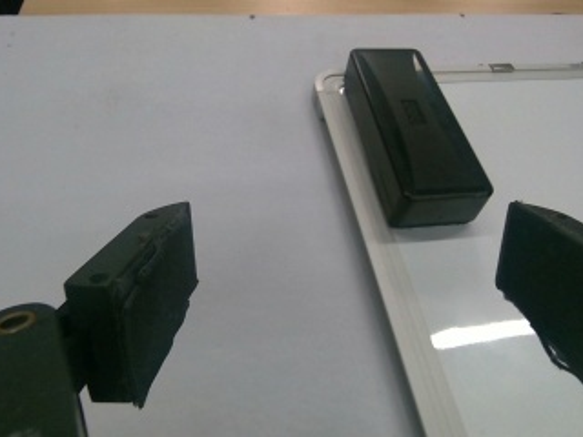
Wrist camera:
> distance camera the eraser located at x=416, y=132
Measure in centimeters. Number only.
21.4
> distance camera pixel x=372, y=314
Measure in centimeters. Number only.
18.8
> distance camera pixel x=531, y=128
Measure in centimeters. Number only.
26.6
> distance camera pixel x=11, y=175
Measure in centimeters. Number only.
22.1
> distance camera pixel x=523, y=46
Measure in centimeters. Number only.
34.5
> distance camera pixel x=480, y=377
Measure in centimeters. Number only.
17.2
